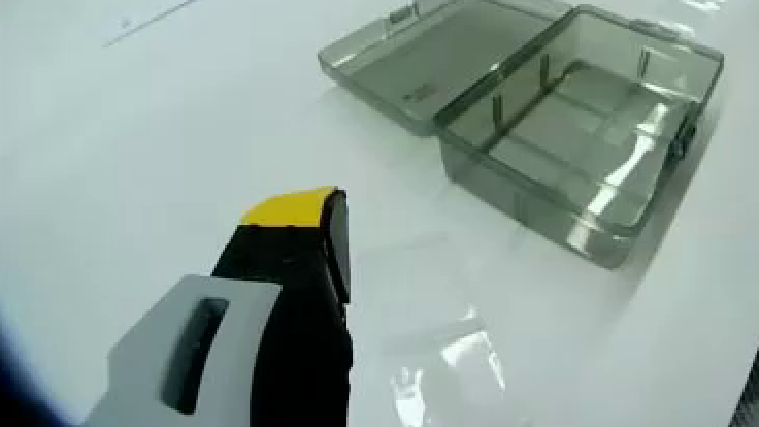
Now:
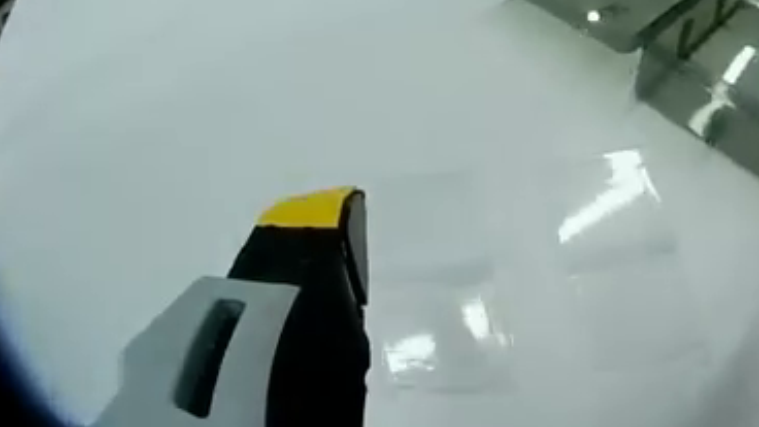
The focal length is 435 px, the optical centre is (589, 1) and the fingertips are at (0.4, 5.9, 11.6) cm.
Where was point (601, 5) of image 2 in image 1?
[411, 88]
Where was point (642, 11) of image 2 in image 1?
[446, 92]
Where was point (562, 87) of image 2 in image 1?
[377, 174]
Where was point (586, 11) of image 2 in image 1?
[392, 97]
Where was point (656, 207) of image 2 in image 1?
[466, 294]
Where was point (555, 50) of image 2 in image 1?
[372, 136]
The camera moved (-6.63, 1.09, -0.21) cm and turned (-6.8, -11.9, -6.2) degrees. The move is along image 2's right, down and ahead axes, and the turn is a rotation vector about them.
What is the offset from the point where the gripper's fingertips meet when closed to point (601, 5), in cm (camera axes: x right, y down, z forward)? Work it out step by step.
Match in image 1: (411, 88)
Lens distortion: too large to triangulate
Depth by eye ≈ 27.2 cm
Right of the camera = (x − centre x) × depth / focal length = (601 − 589) × 27.2 / 435 = 0.8 cm
Down from the camera = (y − centre y) × depth / focal length = (5 − 1) × 27.2 / 435 = 0.3 cm
From the fingertips = (right, down, depth) − fingertips = (0.8, 0.3, 27.2) − (0.4, 5.9, 11.6) = (0.4, -5.6, 15.6) cm
Is that point where the fingertips would close? no
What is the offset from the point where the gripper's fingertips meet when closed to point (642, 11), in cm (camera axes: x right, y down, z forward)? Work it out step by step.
Match in image 1: (446, 92)
Lens distortion: small
Corrected for the turn = (446, 92) rotated by (6.8, 11.9, 6.2) degrees = (537, 26)
Shift in x = 537 − 642 = -105 px
Pixels from centre = 537 − 589 = -52 px
Depth = (focal length × move right − pixels from centre × move ahead) / shift = (435 × (-6.63) − (-52) × (-0.21)) / (-105) = (-2884.05 − 10.92) / (-105) = -2894.97 / (-105) = 27.6 cm
Right of the camera = (x − centre x) × depth / focal length = (642 − 589) × 27.6 / 435 = 3.4 cm
Down from the camera = (y − centre y) × depth / focal length = (11 − 1) × 27.6 / 435 = 0.6 cm
From the fingertips = (right, down, depth) − fingertips = (3.4, 0.6, 27.6) − (0.4, 5.9, 11.6) = (3.0, -5.3, 16.0) cm
Is that point where the fingertips would close? no
